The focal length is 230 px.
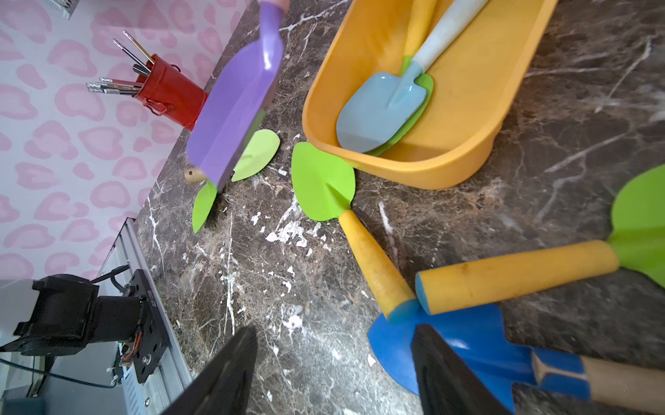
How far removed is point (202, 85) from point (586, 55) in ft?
2.347

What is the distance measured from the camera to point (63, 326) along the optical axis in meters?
0.300

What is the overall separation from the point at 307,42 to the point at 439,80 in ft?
0.832

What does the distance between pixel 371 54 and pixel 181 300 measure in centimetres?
41.4

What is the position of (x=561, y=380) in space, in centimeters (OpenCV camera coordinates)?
(11.8, 8.2, 11.8)

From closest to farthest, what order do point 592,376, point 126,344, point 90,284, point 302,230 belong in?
1. point 592,376
2. point 302,230
3. point 90,284
4. point 126,344

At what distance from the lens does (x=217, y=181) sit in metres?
0.128

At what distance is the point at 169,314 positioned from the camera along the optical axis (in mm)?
368

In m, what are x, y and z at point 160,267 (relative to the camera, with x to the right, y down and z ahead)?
(-0.312, 0.102, 0.429)

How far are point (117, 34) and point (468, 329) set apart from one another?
2.475ft

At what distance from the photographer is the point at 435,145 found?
0.207 metres

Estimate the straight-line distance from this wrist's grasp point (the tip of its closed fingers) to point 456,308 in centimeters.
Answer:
9.0

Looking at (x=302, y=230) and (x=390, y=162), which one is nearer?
(x=390, y=162)

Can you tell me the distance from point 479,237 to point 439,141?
83 mm

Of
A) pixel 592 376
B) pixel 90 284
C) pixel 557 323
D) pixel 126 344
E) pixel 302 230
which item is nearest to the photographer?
pixel 592 376

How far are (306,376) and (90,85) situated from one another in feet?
1.888

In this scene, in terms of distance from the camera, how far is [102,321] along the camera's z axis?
0.343 meters

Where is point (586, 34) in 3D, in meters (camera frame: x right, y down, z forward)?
(0.190, -0.120, 0.172)

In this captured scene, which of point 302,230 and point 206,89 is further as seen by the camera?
point 206,89

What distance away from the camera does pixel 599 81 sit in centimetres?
16.0

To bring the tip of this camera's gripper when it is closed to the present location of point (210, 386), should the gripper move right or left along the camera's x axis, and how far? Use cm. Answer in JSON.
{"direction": "left", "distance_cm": 3.3}

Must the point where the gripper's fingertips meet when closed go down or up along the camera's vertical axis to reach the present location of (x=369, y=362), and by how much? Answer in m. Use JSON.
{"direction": "down", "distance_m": 0.066}

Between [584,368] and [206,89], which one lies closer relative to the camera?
[584,368]

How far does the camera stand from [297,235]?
26.9cm

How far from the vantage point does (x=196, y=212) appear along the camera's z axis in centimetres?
39.0

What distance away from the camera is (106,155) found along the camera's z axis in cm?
53.7

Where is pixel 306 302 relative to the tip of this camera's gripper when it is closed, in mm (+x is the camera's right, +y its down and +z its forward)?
(-24, 38, 141)
